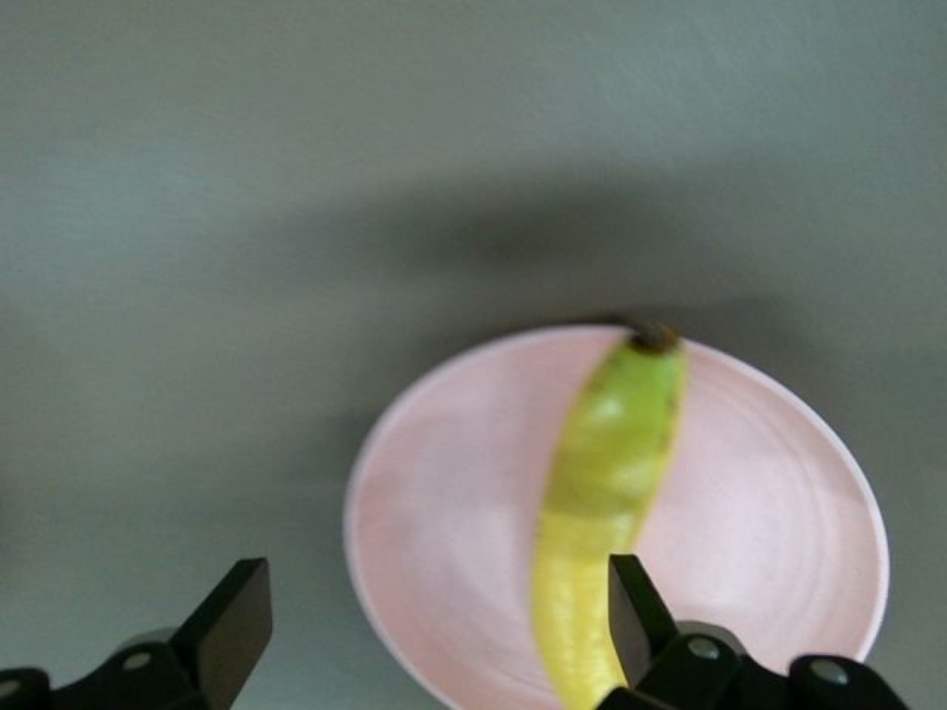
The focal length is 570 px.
I'd like to know the vertical offset, gripper frame, from my fingers' line to the banana at pixel <607, 503>.

In the gripper frame, the banana at pixel <607, 503>'s up/down displacement from the approach line is 0.7cm up.

what sideways move puts the gripper in line with the banana at pixel <607, 503>?

The left/right displacement of the banana at pixel <607, 503> relative to the tool tip is 5.5cm to the right.

Is the separation between the pink plate at pixel <755, 518> and the tool tip below 6cm? (yes/no)

no

